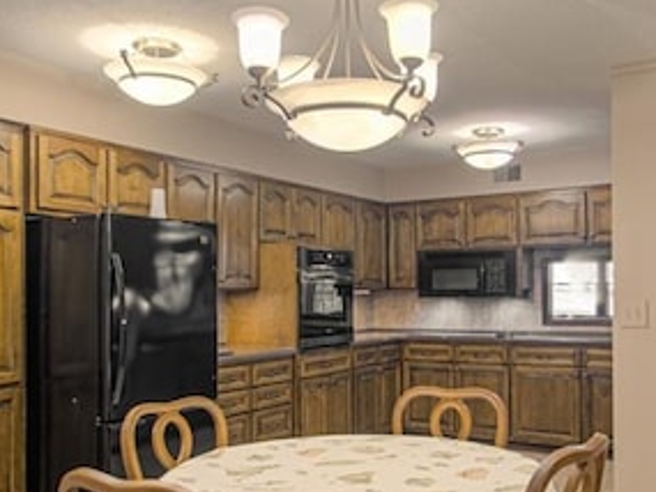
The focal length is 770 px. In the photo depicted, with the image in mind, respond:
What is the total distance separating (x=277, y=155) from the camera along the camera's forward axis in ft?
18.4

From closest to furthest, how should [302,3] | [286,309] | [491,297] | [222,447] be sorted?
[222,447] → [302,3] → [286,309] → [491,297]

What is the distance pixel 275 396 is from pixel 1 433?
1.77m

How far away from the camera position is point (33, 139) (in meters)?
3.90

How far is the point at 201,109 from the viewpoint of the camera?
4.83 m

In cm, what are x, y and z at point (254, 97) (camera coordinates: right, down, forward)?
(-20, -40, 219)

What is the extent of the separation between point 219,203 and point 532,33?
2.32 meters

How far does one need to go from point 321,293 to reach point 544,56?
97.3 inches

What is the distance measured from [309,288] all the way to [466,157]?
143cm

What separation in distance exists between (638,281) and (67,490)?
119 inches

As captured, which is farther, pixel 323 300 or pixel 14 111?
pixel 323 300

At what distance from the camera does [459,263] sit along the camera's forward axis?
6507mm

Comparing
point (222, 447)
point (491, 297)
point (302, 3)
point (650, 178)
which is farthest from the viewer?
point (491, 297)

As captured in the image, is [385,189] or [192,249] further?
[385,189]

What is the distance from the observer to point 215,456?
2.32 meters

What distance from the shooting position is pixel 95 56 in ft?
12.5

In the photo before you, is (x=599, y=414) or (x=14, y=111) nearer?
(x=14, y=111)

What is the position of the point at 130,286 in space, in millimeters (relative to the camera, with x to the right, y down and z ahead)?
(-923, 201, 3687)

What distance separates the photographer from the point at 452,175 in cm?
660

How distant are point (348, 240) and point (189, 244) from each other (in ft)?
8.02

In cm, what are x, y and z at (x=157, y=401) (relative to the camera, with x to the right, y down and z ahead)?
(-83, 77, 377)

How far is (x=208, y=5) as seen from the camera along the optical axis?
3157mm

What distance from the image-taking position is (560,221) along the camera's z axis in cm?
608
